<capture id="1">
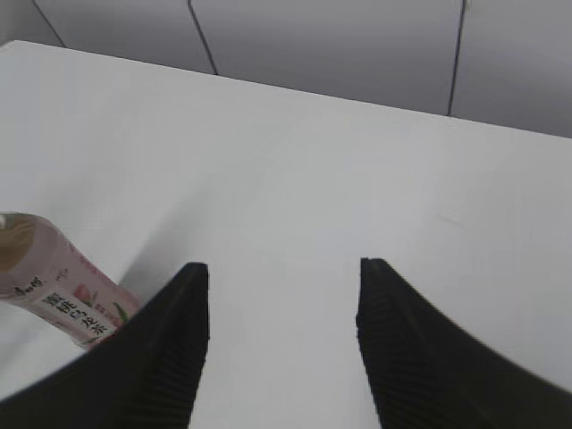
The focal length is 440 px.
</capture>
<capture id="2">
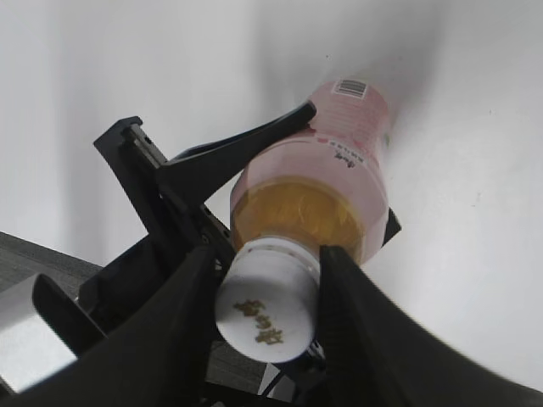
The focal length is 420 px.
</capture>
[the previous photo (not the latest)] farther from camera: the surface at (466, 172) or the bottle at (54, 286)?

The surface at (466, 172) sits farther back.

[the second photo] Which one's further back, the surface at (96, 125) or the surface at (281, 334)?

The surface at (96, 125) lies farther out.

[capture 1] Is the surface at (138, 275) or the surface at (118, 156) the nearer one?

The nearer one is the surface at (138, 275).

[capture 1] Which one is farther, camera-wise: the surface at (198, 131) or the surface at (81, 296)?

The surface at (198, 131), by depth.

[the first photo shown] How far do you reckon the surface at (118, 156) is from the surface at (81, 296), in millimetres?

276 mm or so.

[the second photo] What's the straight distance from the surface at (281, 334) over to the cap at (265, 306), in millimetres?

I get 9 mm.

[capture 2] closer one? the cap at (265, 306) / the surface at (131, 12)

The cap at (265, 306) is nearer.

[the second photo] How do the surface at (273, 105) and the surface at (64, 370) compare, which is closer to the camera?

The surface at (64, 370) is nearer.

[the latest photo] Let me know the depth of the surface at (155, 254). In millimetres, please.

Looks like 191 mm.

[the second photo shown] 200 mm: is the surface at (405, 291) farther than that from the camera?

yes

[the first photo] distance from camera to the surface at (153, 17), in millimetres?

Roughly 772 mm.

